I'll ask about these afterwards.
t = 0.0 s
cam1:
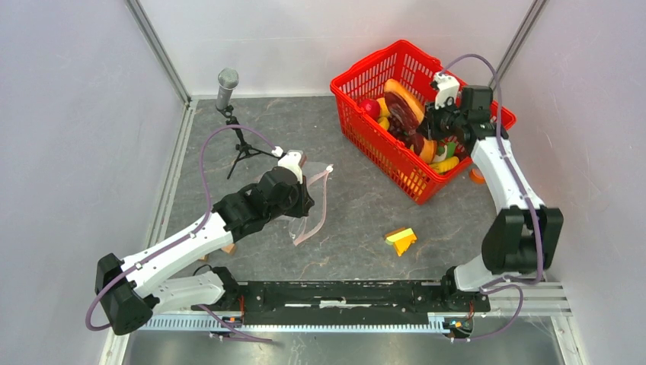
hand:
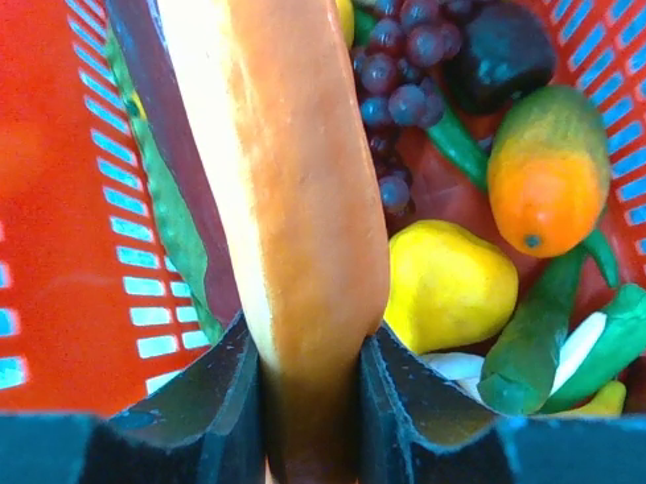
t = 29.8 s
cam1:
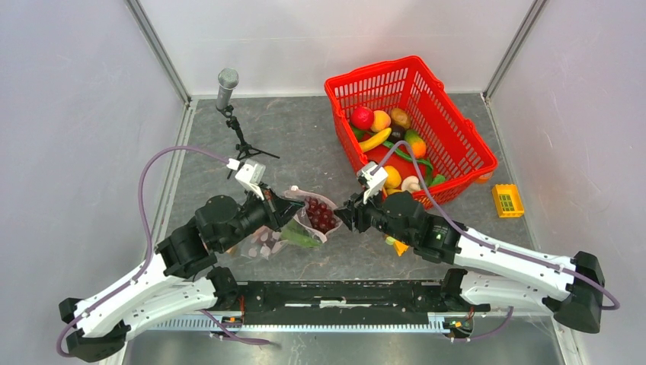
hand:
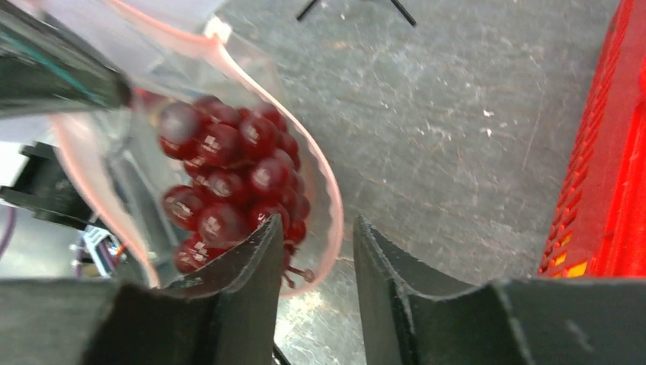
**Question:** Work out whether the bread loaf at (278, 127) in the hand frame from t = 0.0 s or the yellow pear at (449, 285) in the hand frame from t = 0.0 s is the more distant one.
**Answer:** The yellow pear

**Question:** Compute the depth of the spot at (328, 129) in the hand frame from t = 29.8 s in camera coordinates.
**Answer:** 43.0 centimetres

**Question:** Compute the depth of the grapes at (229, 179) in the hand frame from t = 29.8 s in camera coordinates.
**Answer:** 15.2 centimetres

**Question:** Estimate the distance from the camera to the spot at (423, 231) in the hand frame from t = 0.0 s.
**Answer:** 30.0 centimetres

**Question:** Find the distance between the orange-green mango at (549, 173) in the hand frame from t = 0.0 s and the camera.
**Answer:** 27.0 centimetres

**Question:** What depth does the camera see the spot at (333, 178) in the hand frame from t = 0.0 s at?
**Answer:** 9.6 centimetres

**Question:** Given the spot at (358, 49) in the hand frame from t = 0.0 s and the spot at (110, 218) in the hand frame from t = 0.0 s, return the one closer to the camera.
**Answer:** The spot at (110, 218) in the hand frame from t = 0.0 s

